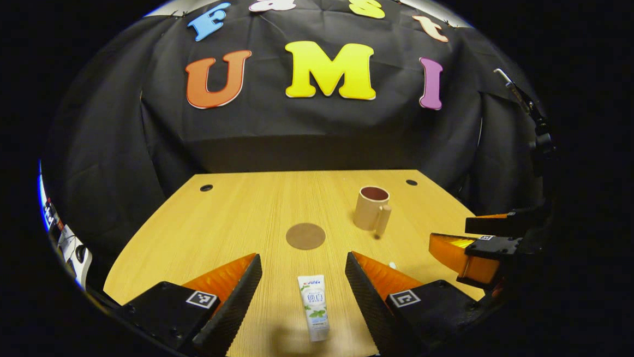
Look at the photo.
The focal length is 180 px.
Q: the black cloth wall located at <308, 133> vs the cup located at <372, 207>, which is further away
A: black cloth wall
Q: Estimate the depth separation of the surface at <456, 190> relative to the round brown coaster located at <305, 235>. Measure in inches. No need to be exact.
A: 21
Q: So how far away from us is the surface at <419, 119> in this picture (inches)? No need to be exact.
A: 26
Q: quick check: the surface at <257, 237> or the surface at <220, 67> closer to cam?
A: surface at <257, 237>
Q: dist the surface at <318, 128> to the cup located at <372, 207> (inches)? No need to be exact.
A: 16
